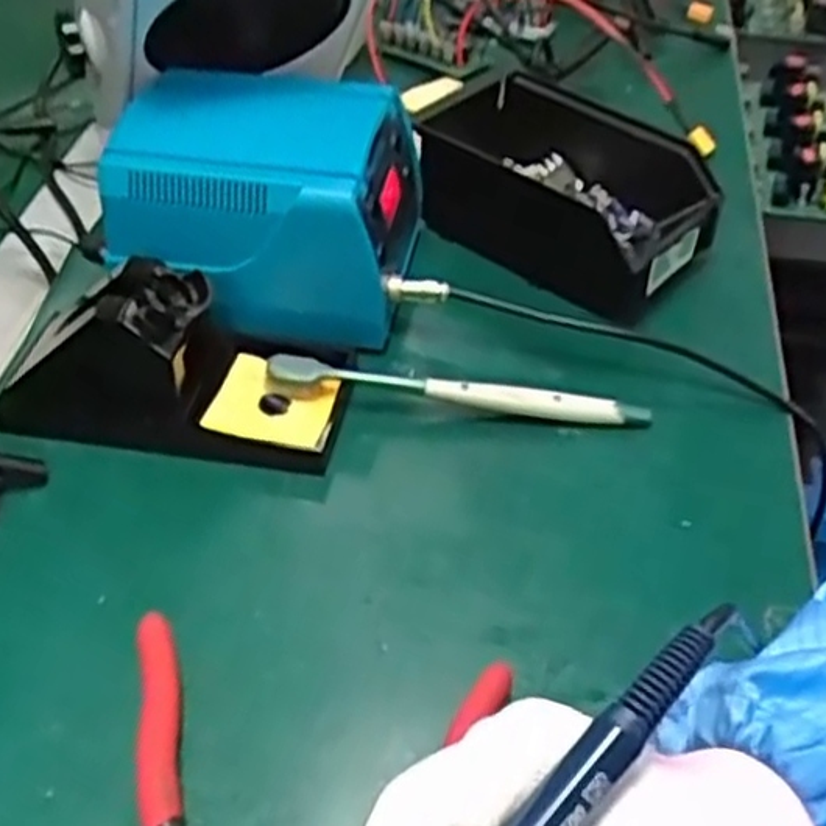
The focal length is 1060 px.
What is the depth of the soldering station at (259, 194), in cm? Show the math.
Edge pixels: (101, 207), (420, 207)
True span ~ 16.9 cm
Apparent span = 420 - 101 = 319 px
Depth = focal length * true span / apparent span = 1060 * 16.9 / 319 = 56.2 cm
